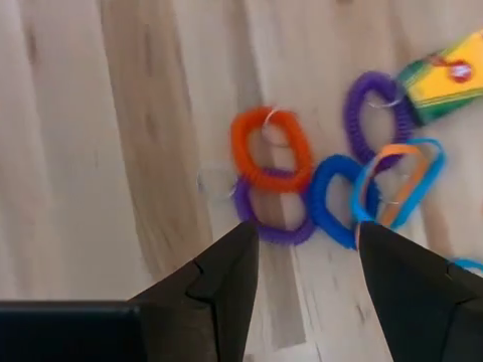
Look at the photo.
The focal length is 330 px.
Turned a quarter turn clockwise, would the purple coil at column 374, row 80 sit above the orange coil at column 250, row 121 in the picture?
No.
Shifting the orange coil at column 250, row 121 which way, right or left in the camera view, would widen the horizontal gap between it and the purple coil at column 374, row 80?
Left.
